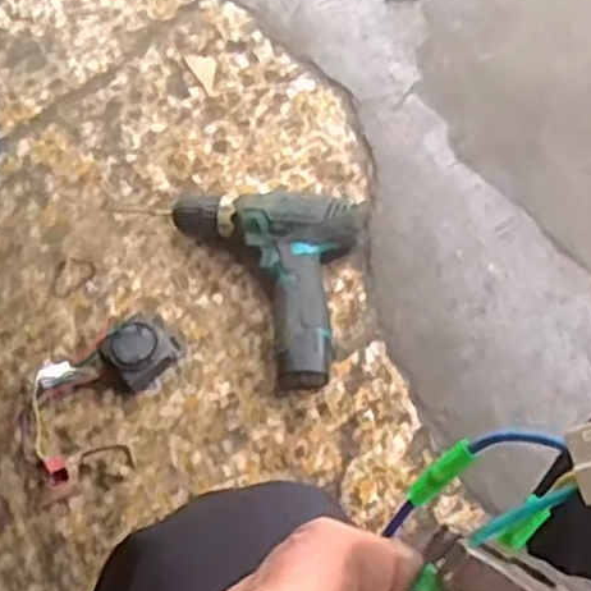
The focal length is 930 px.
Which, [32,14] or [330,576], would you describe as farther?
[32,14]

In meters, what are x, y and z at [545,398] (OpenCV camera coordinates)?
(0.232, 0.096, 0.866)

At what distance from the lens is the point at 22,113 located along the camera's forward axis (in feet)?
3.42

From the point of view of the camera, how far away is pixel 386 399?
2.855 ft

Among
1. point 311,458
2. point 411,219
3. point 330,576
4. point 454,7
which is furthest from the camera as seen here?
point 454,7

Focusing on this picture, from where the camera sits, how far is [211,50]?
1.06 metres

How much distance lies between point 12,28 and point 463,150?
0.54m

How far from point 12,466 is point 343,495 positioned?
29.9 cm

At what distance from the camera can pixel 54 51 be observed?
1.07 m

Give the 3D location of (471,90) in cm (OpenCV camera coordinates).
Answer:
(19.9, -23.2, 103.8)

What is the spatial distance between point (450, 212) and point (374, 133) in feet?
0.42

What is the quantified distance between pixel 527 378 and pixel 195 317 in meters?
0.32

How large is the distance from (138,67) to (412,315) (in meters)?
0.43

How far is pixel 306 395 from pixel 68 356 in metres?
0.23

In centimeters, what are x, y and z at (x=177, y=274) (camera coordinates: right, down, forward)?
(-11.9, -2.2, 94.8)

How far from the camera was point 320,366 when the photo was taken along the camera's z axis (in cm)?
84.9

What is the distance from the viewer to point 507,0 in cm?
111.6

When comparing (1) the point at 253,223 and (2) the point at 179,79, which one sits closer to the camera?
(1) the point at 253,223

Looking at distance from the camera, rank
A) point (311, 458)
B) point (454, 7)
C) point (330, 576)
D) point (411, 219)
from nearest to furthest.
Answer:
1. point (330, 576)
2. point (311, 458)
3. point (411, 219)
4. point (454, 7)

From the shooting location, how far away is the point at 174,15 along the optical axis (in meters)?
1.08

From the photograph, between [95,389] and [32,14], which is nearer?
[95,389]

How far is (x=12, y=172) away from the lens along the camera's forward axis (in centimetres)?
100.6

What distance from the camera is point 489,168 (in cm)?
98.1
